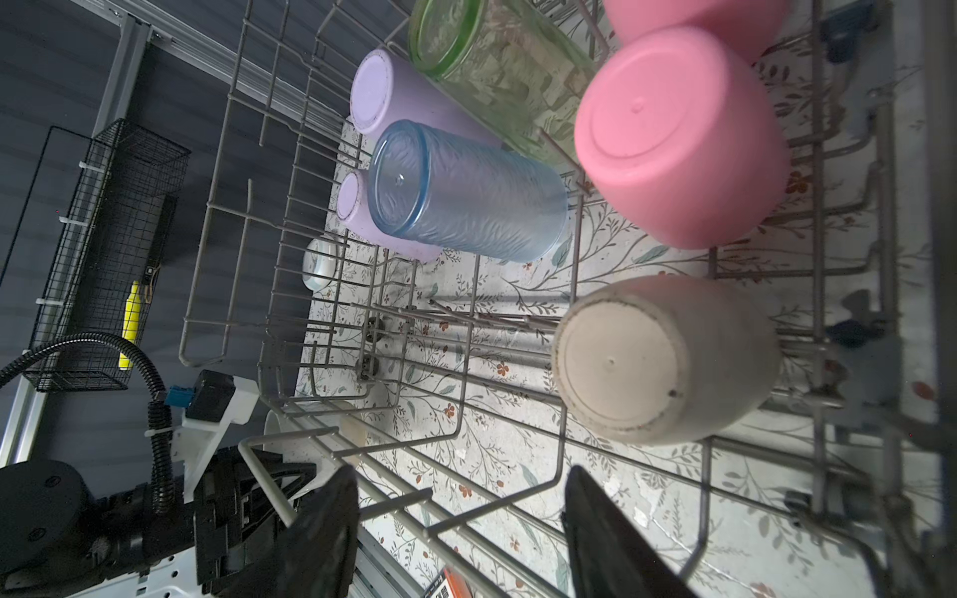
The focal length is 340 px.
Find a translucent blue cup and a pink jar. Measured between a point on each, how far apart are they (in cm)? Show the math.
Translucent blue cup: pixel (456, 194), depth ~ 21.4 cm
Pink jar: pixel (679, 138), depth ~ 12.9 cm
Gap in the image plane ~ 8.7 cm
Depth gap = 21.4 - 12.9 = 8.5 cm
Distance = sqrt(gap in the image plane**2 + depth gap**2) = sqrt(8.7**2 + 8.5**2) = 12.2 cm
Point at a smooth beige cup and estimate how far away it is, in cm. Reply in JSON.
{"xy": [666, 354], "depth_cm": 11.1}
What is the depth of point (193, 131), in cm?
67.1
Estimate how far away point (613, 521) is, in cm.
7.0
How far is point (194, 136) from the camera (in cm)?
67.2
